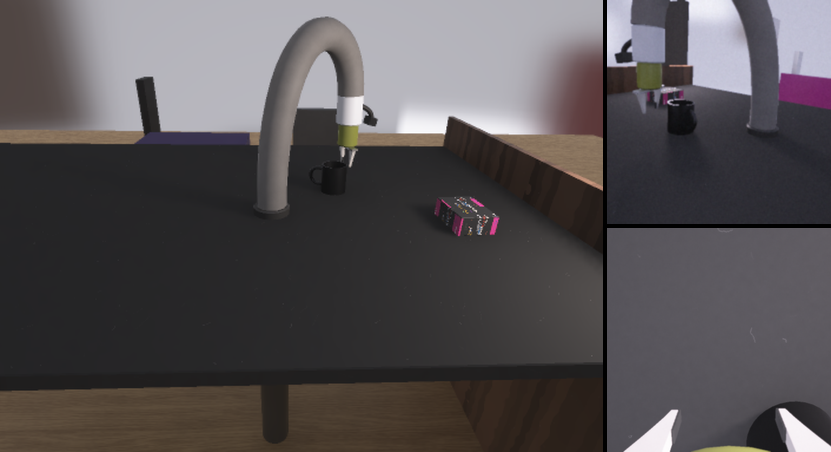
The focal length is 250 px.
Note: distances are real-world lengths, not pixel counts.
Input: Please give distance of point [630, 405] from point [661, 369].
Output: 37 mm.
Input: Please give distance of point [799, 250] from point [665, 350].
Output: 110 mm.
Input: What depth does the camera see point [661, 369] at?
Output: 180 mm.
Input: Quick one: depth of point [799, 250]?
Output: 160 mm.
